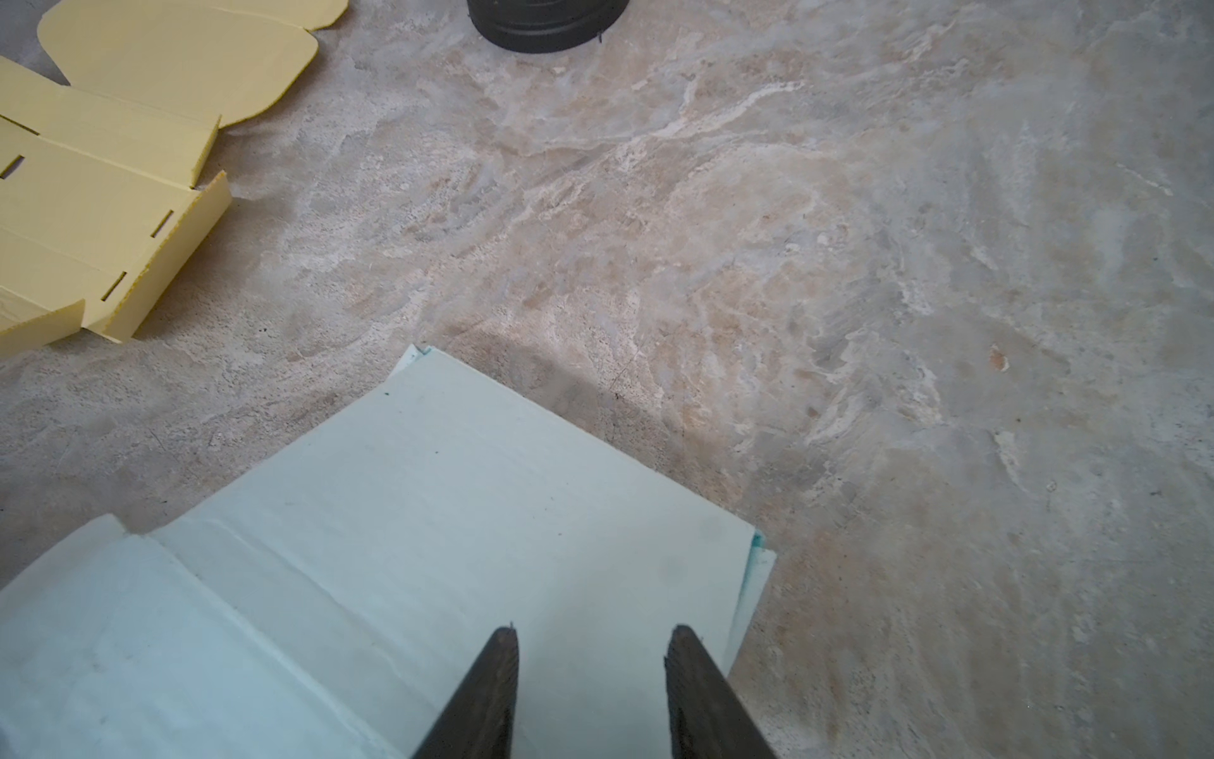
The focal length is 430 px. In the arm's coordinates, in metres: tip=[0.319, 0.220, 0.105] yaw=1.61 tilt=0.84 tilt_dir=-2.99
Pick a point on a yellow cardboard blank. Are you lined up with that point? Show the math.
Yellow cardboard blank: at (133, 135)
Spot straight below the gripper: (588, 641)
Gap right in the image ~ -0.312 m
Gap up in the image ~ 0.280 m
Image right, in the arm's axes = (cos(yaw), sin(yaw)) = (cos(1.61), sin(1.61)) = (-0.039, 0.999)
Image up, in the arm's axes = (-sin(yaw), cos(yaw)) = (-0.999, -0.039)
Move = gap right * image right + gap up * image up = -0.312 * (-0.039, 0.999) + 0.280 * (-0.999, -0.039) = (-0.268, -0.323) m
Goal = tip + move = (0.319, 0.220) + (-0.268, -0.323) = (0.051, -0.103) m
Length of the move = sqrt((-0.268)**2 + (-0.323)**2) = 0.420 m
Lined up (within 0.02 m)? 0.420 >= 0.02, so no
